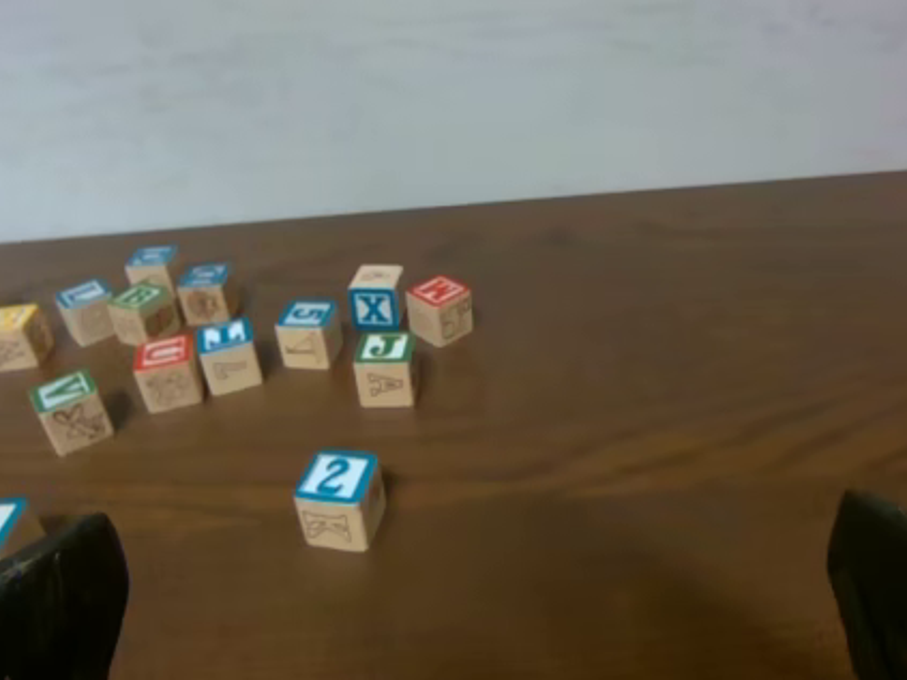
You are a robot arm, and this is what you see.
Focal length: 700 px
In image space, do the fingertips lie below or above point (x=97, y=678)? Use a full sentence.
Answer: The fingertips appear above point (x=97, y=678) in the frame.
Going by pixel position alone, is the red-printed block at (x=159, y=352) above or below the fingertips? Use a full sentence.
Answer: In the photo, the red-printed block at (x=159, y=352) is above the fingertips.
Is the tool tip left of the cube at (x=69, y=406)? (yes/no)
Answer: No.
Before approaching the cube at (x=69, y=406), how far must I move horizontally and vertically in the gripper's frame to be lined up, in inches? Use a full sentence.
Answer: The alignment correction needed for the cube at (x=69, y=406) in the tool frame is 8.0 inches to the left and 4.8 inches down.
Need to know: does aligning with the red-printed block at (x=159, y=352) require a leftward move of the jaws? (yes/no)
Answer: Yes.
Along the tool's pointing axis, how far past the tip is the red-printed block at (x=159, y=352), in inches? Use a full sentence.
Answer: The forward offset of the red-printed block at (x=159, y=352) from the gripper's fingertips along the gripper's pointing direction is 10.8 inches.
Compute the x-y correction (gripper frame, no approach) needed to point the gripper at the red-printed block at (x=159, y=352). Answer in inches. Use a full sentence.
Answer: The in-plane displacement from the gripper axis to the red-printed block at (x=159, y=352) amounts to 6.8 inches to the left and 4.4 inches down.
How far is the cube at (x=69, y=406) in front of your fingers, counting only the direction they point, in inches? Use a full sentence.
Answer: Along the tool axis, the cube at (x=69, y=406) sits beyond the tool tip by 9.2 inches.
